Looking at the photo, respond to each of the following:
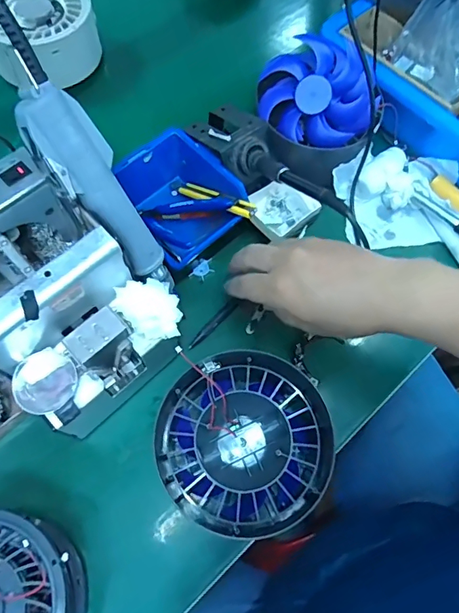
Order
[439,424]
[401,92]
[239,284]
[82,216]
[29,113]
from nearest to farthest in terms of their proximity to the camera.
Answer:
[29,113], [82,216], [239,284], [401,92], [439,424]

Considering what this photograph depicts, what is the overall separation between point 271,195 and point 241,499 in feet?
1.03

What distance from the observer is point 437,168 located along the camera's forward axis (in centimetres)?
52.2

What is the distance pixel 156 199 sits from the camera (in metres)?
0.50

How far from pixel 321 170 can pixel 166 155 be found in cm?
17.3

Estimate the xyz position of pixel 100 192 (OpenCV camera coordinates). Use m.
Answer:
(-0.100, -0.088, 0.342)

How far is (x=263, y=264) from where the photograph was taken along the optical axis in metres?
0.39

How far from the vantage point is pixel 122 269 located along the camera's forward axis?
35.5cm

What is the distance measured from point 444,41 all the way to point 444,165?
130 millimetres

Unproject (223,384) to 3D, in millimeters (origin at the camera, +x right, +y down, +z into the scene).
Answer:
(-5, 68, 384)

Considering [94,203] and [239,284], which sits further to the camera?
[239,284]

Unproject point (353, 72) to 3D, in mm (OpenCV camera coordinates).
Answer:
(125, -236, 445)

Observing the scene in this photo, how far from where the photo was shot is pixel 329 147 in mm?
476

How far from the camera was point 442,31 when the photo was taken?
475 mm

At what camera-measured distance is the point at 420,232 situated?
1.675ft

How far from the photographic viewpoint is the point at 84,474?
1.276ft

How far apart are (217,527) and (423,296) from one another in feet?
0.76

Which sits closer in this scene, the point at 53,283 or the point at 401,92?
the point at 53,283

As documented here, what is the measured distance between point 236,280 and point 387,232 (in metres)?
0.20

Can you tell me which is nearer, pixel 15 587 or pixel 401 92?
pixel 15 587

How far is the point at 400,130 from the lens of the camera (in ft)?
1.71

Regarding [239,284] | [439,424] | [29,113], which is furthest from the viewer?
[439,424]

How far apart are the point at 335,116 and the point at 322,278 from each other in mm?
215
